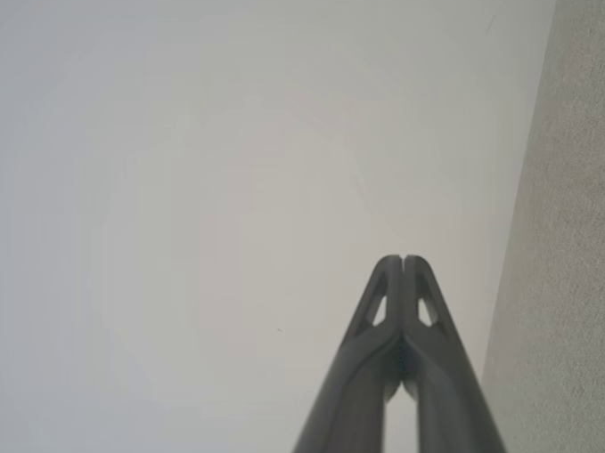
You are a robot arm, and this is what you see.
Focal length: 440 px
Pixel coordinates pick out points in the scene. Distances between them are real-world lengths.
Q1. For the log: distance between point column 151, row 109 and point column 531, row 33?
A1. Approximately 46.2 centimetres.

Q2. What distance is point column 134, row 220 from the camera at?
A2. Approximately 64.1 centimetres.

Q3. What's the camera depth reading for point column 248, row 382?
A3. Approximately 78.2 centimetres.

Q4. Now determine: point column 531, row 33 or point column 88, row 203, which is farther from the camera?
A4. Point column 88, row 203.

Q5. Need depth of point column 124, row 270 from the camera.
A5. Approximately 68.5 centimetres.

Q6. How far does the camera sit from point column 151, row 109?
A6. Approximately 56.0 centimetres.

